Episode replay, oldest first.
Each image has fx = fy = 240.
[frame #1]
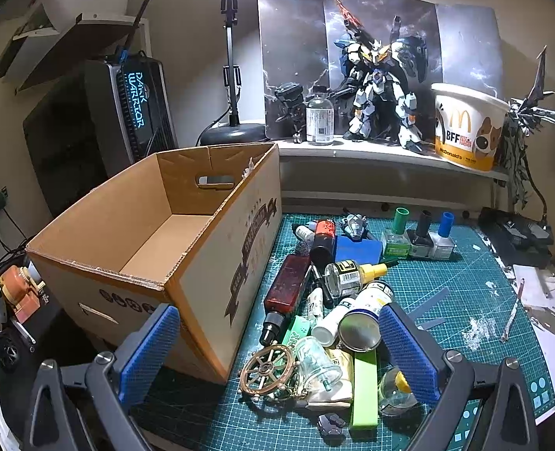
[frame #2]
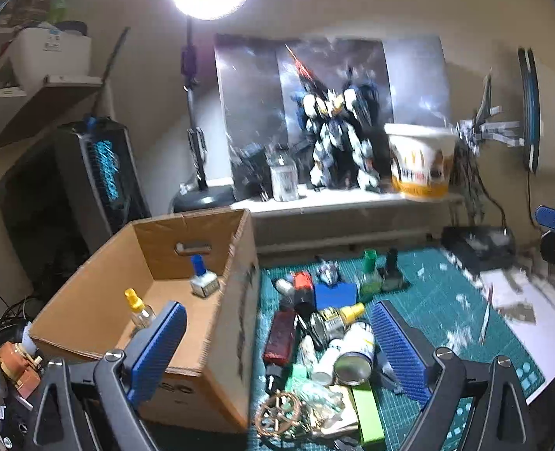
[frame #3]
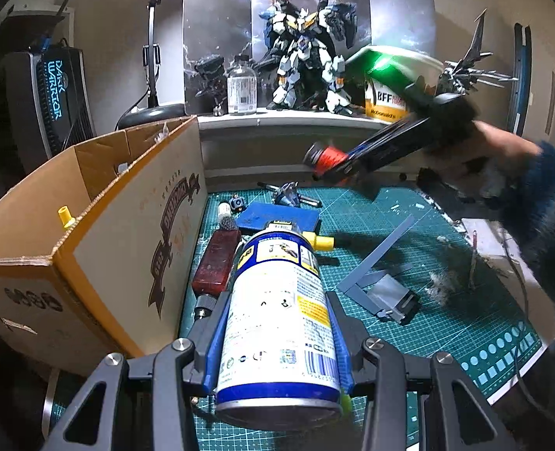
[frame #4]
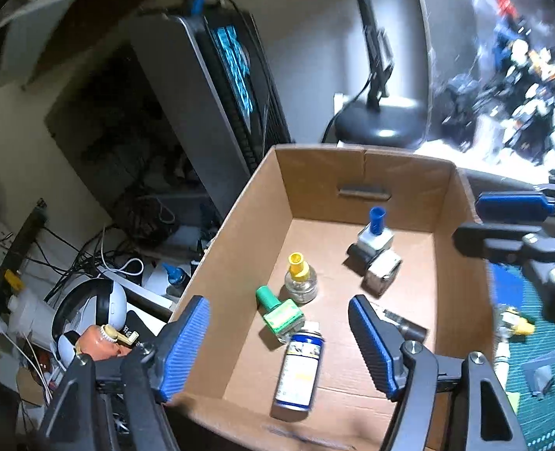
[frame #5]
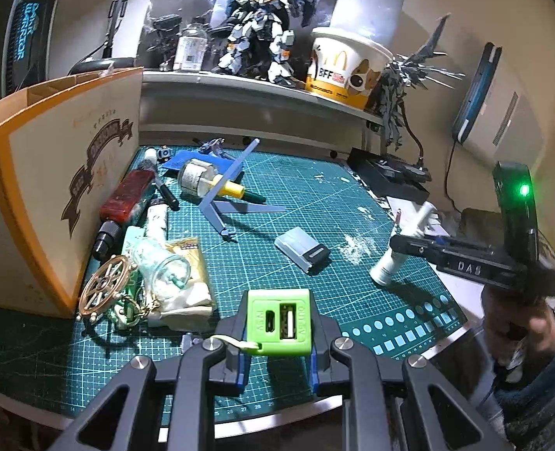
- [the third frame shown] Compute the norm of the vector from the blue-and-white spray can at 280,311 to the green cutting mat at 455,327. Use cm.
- 24.4 centimeters
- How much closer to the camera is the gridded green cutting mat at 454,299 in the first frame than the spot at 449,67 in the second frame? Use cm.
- 19.1 centimeters
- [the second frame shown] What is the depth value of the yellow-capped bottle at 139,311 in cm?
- 33.9 centimeters
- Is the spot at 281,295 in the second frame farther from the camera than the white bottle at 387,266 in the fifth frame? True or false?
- True
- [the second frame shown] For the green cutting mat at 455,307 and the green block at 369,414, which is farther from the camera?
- The green cutting mat
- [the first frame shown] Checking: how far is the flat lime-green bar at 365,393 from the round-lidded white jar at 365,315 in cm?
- 7.5 centimeters
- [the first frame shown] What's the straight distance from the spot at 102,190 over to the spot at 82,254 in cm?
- 10.8 centimeters
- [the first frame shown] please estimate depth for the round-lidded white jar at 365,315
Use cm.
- 19.2 centimeters
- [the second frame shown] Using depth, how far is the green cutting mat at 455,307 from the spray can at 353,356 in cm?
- 26.0 centimeters
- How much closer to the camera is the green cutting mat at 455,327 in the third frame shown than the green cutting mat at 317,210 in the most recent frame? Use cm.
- 15.8 centimeters
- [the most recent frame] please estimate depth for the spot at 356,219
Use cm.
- 36.4 centimeters
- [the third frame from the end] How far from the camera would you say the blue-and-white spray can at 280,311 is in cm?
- 8.2 centimeters
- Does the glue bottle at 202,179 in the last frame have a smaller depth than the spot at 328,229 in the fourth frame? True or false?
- True
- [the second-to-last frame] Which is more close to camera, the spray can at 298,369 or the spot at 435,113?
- The spray can at 298,369
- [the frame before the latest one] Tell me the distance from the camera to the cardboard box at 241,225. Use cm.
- 28.8 centimeters
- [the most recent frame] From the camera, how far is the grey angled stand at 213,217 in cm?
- 27.6 centimeters
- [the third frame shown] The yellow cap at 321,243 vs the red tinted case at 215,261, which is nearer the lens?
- The red tinted case
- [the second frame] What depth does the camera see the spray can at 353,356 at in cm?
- 22.0 centimeters
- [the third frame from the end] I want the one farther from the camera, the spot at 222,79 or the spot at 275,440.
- The spot at 222,79
